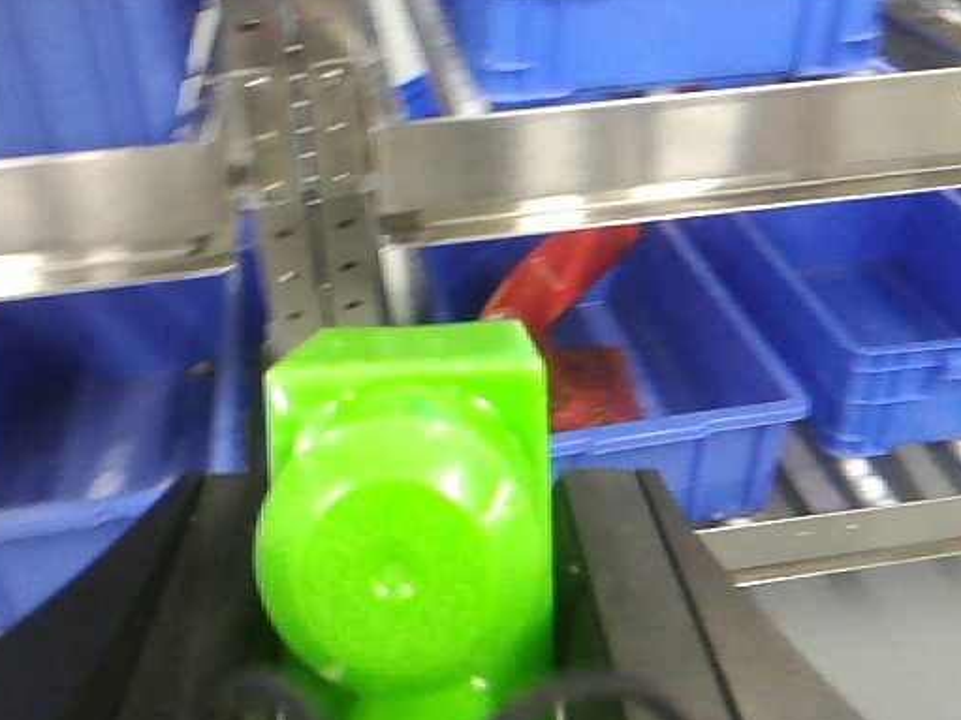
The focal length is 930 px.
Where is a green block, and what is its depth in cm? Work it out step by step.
Position in the image: (403, 425)
Edges: (256, 540), (551, 540)
Span in the image = 551 - 256 = 295 px
Real span: about 3.1 cm
Distance = focal length * real span / span in the image = 930 * 3.1 / 295 = 9.8 cm
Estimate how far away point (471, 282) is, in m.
1.33
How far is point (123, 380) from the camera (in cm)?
136.1
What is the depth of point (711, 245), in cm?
131.2
